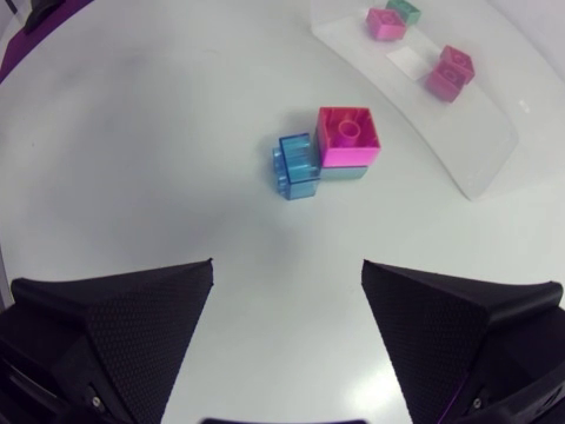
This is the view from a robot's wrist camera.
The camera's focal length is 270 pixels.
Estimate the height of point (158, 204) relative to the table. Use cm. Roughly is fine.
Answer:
approximately 0 centimetres
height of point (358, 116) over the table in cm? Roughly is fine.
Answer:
approximately 4 centimetres
